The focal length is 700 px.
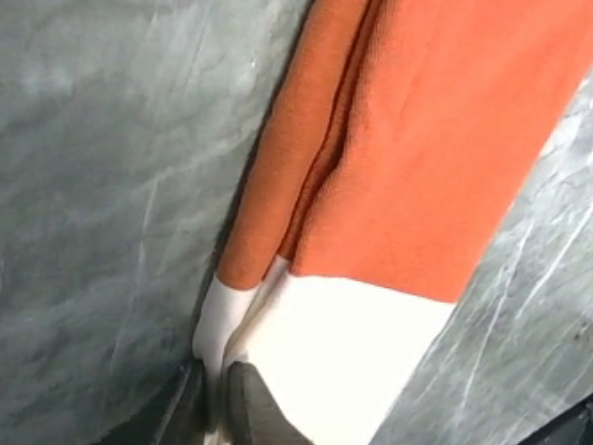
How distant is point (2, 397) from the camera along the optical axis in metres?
0.116

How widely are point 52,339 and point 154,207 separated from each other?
0.029 metres

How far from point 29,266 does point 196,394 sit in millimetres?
44

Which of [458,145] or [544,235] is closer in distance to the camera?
[458,145]

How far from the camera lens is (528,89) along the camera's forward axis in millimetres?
157

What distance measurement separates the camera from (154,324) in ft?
0.436

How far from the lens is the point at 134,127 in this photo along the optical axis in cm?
10.9

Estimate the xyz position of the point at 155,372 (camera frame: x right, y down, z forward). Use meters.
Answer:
(-0.029, 0.031, 0.140)

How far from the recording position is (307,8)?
12.1 cm

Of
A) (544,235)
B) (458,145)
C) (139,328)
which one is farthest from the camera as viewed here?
(544,235)

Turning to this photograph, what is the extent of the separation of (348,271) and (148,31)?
0.067 m

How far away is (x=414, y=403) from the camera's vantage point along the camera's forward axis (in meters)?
0.239

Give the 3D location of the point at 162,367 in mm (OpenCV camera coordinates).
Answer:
(-28, 30, 141)

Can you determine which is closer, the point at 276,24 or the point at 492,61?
the point at 276,24

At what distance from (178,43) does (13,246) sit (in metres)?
0.040

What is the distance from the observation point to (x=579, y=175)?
233mm

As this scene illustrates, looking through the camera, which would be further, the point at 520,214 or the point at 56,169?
the point at 520,214

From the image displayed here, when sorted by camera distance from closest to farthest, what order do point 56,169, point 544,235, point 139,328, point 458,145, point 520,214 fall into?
1. point 56,169
2. point 139,328
3. point 458,145
4. point 520,214
5. point 544,235

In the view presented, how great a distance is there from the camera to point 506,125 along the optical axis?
0.519ft

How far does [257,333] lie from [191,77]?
0.055 meters

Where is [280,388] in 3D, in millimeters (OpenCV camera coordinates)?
(-4, 38, 158)

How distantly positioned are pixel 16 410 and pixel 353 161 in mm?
76

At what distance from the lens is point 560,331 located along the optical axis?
305 millimetres
